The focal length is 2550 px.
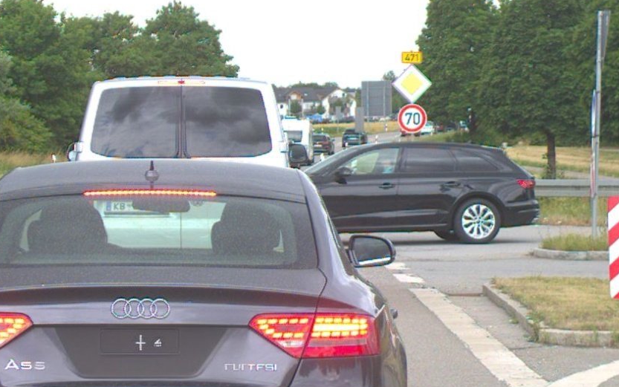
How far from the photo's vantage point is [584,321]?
1846 cm

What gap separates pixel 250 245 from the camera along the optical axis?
28.2ft

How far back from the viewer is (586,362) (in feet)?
55.2

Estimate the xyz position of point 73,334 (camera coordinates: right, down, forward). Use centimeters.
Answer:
(-75, 45, 807)

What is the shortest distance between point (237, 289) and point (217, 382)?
1.04 ft

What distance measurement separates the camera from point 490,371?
53.3 ft

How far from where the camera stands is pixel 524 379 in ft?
51.6

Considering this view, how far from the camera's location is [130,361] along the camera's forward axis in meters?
8.09

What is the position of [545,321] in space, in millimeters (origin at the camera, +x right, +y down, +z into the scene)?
(1781, 958, 19222)

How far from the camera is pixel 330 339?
8149mm

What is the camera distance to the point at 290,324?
8.13 meters

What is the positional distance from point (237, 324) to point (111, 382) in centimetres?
46

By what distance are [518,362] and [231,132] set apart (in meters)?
4.25

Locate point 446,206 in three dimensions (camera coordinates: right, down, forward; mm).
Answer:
(1900, 172, 35492)

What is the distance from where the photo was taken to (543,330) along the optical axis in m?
19.6
